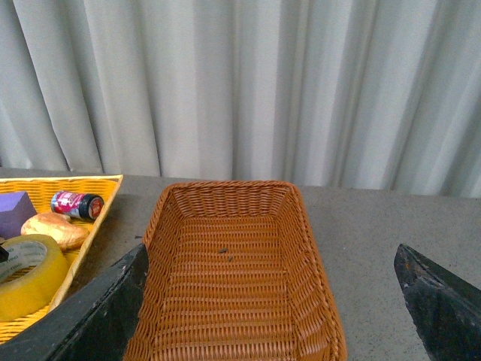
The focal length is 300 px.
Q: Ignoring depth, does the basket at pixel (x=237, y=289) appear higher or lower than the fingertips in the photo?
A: lower
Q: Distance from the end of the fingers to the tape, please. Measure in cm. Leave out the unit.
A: 39.8
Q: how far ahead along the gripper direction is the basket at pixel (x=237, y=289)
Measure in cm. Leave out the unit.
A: 20.8
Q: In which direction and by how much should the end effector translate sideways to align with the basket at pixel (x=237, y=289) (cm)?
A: left 1.3
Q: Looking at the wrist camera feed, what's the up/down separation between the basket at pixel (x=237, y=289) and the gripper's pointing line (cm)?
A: down 26.3
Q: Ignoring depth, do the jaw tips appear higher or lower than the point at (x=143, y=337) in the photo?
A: higher
